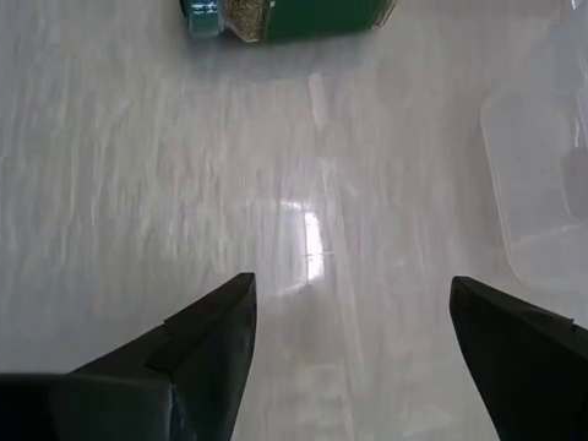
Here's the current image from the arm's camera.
Does the green-lidded jar at pixel (263, 20) lie left or right of the jaws?
left
how about the green-lidded jar at pixel (263, 20), up or down from the gripper's centerline in the gripper cam?
up
Measured only along the gripper's pointing direction, how far away from the fingertips is the green-lidded jar at pixel (263, 20), in millimeters?
114 mm
